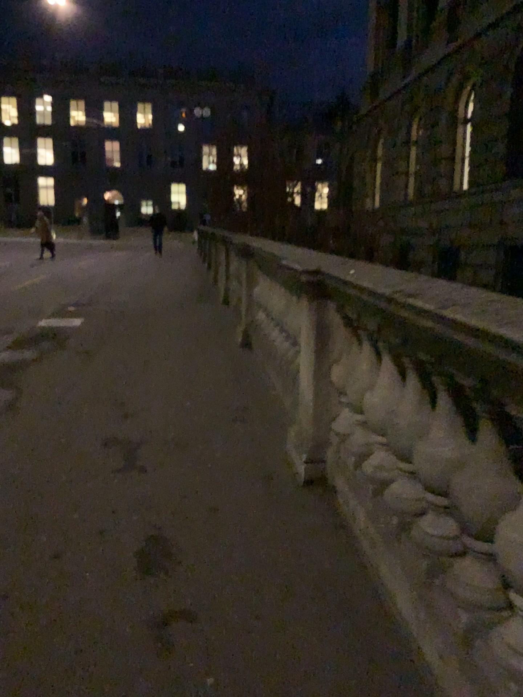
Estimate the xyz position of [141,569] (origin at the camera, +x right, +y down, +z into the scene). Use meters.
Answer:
(-0.44, 0.84, 2.16)

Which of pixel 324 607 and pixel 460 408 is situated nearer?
pixel 460 408

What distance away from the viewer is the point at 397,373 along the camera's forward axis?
2201 millimetres

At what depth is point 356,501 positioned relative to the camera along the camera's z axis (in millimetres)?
2359

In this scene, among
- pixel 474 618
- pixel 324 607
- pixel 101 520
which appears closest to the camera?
pixel 474 618

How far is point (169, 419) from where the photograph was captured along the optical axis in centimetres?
374

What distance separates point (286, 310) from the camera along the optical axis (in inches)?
185

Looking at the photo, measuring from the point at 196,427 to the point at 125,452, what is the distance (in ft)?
1.71

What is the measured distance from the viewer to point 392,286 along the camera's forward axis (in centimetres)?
188

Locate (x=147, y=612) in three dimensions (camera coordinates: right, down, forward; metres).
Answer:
(-0.37, 0.89, 1.92)

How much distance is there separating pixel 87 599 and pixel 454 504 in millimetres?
1277

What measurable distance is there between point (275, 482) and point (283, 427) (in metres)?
0.77

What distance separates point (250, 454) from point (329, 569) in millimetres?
1131

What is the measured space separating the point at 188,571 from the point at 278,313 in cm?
291

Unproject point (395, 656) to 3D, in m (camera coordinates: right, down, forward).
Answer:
(0.39, 0.92, 1.71)

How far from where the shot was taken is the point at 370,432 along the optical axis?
97.2 inches

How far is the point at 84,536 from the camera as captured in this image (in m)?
2.38

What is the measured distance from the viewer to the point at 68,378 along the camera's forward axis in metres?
4.63

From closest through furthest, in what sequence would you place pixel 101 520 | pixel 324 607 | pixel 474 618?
pixel 474 618 < pixel 324 607 < pixel 101 520

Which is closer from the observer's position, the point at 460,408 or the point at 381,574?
the point at 460,408

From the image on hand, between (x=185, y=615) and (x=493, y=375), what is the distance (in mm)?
1265

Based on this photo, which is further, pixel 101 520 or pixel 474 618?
pixel 101 520

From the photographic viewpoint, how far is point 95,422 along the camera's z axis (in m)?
3.69
